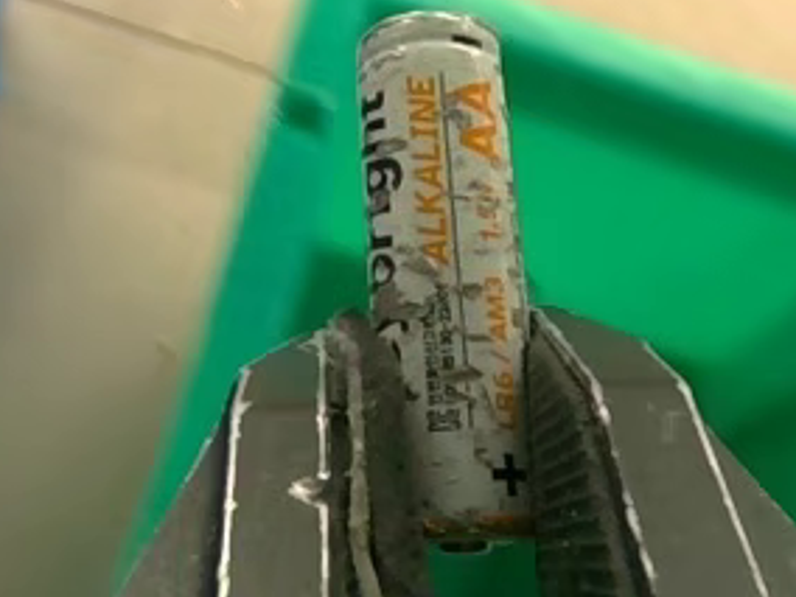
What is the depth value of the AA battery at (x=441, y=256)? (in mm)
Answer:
95mm
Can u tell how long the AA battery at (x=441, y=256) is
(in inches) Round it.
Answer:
2in
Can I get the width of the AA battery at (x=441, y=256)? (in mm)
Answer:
13mm
